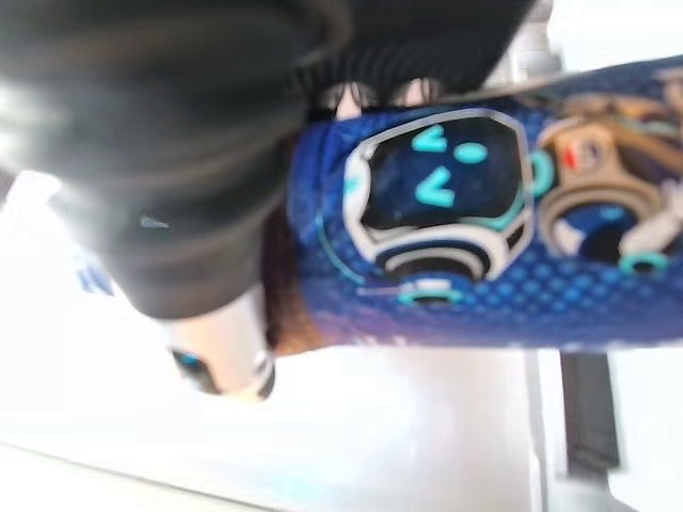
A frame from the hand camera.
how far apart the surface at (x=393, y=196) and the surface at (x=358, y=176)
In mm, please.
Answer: approximately 8 mm
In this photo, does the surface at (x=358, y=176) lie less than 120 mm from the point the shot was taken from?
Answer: yes
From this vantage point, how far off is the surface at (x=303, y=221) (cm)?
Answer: approximately 7.2 cm
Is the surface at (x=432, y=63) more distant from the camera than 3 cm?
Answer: yes
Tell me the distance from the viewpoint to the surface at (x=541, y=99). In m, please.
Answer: approximately 0.063 m
